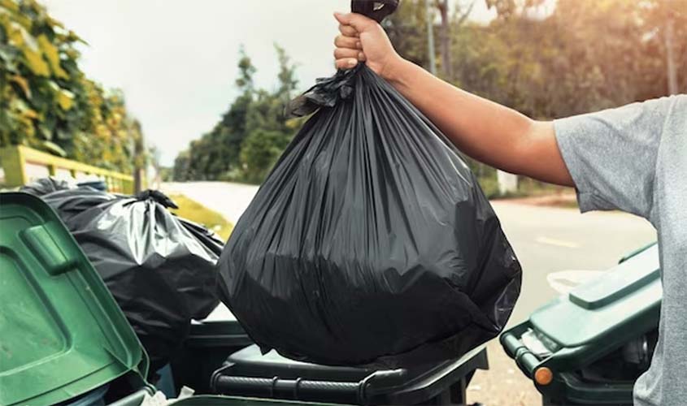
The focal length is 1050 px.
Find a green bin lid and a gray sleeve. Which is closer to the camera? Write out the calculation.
Green bin lid: at (606, 304), depth ≈ 224.0 cm
Gray sleeve: at (615, 155), depth ≈ 170.8 cm
Compare the depths: 170.8 < 224.0
Closer to the camera: gray sleeve
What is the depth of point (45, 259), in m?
2.11
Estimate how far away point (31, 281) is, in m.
2.09
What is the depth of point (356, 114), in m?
1.73
